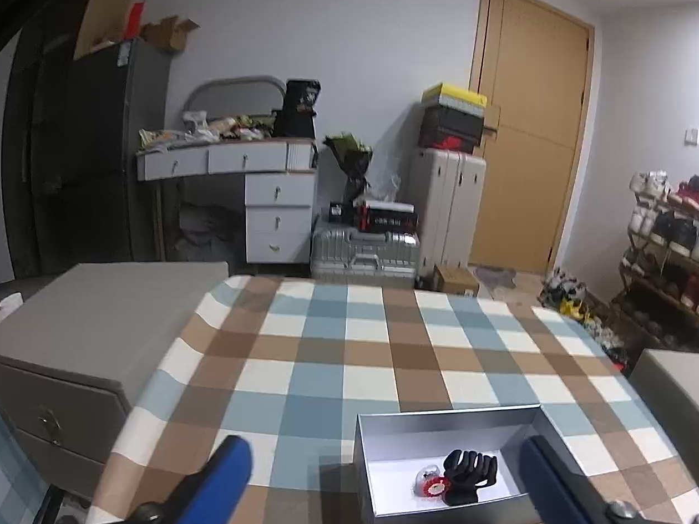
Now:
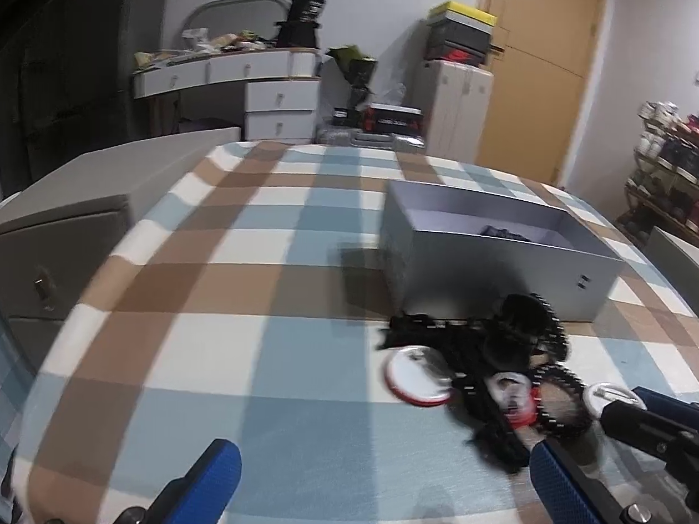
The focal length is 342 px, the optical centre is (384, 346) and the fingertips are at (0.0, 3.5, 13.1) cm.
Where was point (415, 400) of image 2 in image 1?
out of view
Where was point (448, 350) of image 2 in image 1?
out of view
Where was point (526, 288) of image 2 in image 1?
out of view
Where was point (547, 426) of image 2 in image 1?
out of view
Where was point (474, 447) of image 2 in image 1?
out of view
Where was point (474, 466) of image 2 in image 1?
out of view
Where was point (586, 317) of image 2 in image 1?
[540, 520]
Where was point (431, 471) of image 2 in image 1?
out of view
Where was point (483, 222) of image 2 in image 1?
[452, 443]
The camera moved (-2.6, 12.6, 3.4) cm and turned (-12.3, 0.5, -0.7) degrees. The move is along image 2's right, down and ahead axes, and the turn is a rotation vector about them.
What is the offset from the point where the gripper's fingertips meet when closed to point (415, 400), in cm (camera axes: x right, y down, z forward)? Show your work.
In image 1: out of view, so can't triangulate
Depth: about 17.5 cm
Right of the camera = (x - centre x) * depth / focal length = (415 - 384) * 17.5 / 342 = 1.6 cm
Down from the camera = (y - centre y) * depth / focal length = (400 - 346) * 17.5 / 342 = 2.8 cm
Offset = (right, down, depth) - fingertips = (1.6, 2.8, 17.5) - (0.0, 3.5, 13.1) = (1.6, -0.7, 4.4) cm
Between the fingers? no
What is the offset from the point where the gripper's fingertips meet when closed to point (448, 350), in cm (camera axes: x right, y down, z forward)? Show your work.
In image 1: out of view, so can't triangulate
Depth: about 19.3 cm
Right of the camera = (x - centre x) * depth / focal length = (448 - 384) * 19.3 / 342 = 3.6 cm
Down from the camera = (y - centre y) * depth / focal length = (350 - 346) * 19.3 / 342 = 0.2 cm
Offset = (right, down, depth) - fingertips = (3.6, 0.2, 19.3) - (0.0, 3.5, 13.1) = (3.6, -3.3, 6.2) cm
Between the fingers? no
